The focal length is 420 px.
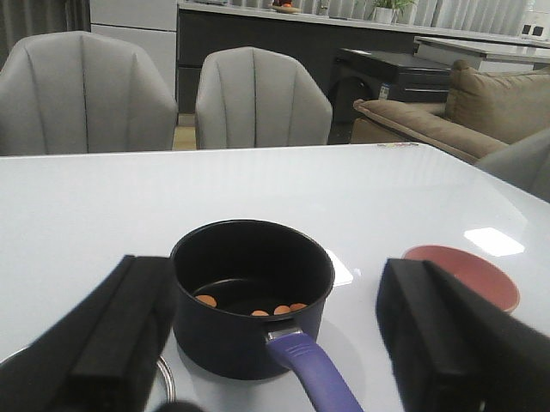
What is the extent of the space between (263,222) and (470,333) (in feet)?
1.39

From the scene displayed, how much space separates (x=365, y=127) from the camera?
1941 millimetres

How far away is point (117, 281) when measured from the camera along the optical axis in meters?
0.09

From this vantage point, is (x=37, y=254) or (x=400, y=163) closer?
(x=37, y=254)

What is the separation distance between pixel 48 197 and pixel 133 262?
0.66 metres

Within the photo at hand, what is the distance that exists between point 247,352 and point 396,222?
1.437 ft

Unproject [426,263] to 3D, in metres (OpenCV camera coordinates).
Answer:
(0.036, 0.019, 0.102)

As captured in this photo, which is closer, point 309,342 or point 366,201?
point 309,342

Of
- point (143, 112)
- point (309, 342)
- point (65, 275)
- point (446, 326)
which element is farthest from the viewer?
point (143, 112)

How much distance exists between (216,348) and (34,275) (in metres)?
0.26

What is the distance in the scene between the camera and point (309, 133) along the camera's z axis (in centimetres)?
145.3

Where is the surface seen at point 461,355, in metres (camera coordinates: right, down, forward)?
(0.034, 0.031, 0.077)

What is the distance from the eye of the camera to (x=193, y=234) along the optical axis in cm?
47.3

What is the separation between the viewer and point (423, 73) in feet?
6.73

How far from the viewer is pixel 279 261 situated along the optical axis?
1.650ft

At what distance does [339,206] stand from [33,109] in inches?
35.41

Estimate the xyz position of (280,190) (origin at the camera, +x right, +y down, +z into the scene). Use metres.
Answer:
(0.009, 0.008, 0.800)

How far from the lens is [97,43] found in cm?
126.4

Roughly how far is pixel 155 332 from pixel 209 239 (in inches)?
16.02

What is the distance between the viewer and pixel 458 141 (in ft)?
5.19

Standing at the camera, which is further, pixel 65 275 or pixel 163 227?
pixel 163 227

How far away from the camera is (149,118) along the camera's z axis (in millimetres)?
1266

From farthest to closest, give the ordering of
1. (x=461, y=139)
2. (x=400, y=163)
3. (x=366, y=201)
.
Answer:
1. (x=461, y=139)
2. (x=400, y=163)
3. (x=366, y=201)
